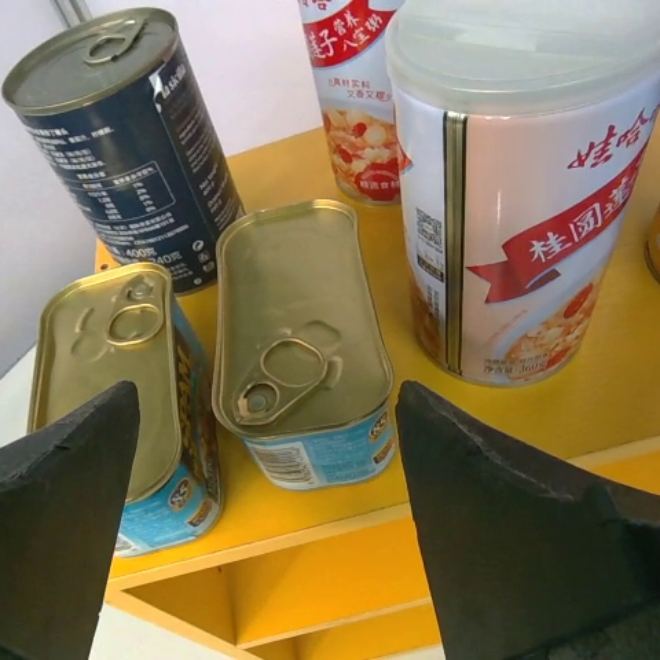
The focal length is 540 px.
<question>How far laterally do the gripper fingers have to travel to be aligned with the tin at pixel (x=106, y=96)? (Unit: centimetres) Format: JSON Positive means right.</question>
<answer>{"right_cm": -5.7}</answer>
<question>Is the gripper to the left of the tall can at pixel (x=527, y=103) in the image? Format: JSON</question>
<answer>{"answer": true}</answer>
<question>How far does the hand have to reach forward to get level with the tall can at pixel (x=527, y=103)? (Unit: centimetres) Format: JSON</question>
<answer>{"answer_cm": 2.8}</answer>
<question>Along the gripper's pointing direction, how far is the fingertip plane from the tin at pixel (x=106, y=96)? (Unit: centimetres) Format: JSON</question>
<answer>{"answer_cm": 10.5}</answer>
